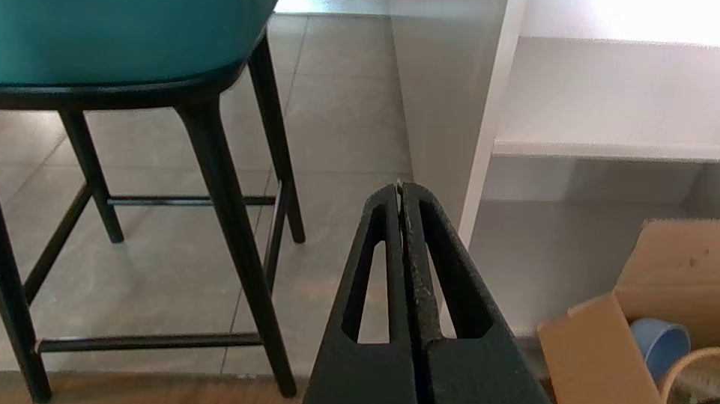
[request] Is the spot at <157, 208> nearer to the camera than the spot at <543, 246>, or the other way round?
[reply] the spot at <543, 246>
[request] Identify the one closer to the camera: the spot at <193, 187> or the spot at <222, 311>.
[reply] the spot at <222, 311>
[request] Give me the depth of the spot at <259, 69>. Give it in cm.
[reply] 80.0 cm
